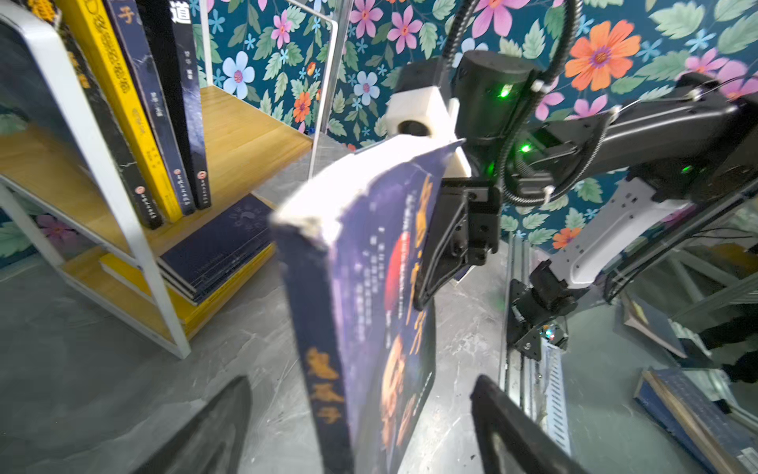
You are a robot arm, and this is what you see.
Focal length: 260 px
Cutting the photo along a vertical line between the navy book near [377, 348] and the yellow book near [85, 17], which half, right or left, would the yellow book near [85, 17] end up in?
left

Held up as a printed transparency and seen from its printed side, which side of the yellow book near [85, 17] would the navy book near [377, 348] be on, right or left?
right

